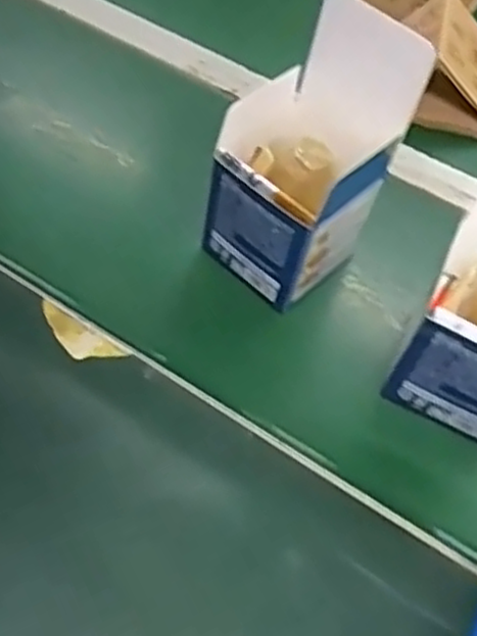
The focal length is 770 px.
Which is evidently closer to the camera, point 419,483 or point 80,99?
point 419,483

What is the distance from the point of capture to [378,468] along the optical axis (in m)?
0.502

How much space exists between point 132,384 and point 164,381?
21 mm

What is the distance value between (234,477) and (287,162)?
0.200m

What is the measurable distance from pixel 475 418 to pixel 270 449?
12.8cm

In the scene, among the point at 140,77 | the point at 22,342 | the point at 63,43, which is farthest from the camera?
the point at 140,77

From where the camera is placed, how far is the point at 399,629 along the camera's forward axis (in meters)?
0.432

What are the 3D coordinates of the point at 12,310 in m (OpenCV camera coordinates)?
(-0.149, -0.005, 0.497)

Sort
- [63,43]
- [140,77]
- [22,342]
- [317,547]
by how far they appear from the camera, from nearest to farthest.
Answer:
[317,547], [22,342], [63,43], [140,77]

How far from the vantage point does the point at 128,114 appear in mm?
793

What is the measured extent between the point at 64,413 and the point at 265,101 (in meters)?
0.234

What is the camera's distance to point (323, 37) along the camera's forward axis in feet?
1.559

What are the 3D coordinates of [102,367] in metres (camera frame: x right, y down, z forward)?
(-0.087, 0.031, 0.491)

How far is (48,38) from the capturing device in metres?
0.681

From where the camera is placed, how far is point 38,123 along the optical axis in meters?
0.761

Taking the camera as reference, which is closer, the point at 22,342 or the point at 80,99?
the point at 22,342

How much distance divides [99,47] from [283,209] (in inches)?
13.91

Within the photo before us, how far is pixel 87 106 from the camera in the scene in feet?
2.515

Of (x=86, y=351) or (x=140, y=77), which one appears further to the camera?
(x=140, y=77)

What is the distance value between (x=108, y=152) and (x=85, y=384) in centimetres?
40.6

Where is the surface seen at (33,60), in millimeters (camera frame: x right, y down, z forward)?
(-192, -241, 695)

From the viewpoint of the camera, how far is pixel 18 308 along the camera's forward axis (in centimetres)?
49.7

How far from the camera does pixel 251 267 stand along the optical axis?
21.03 inches
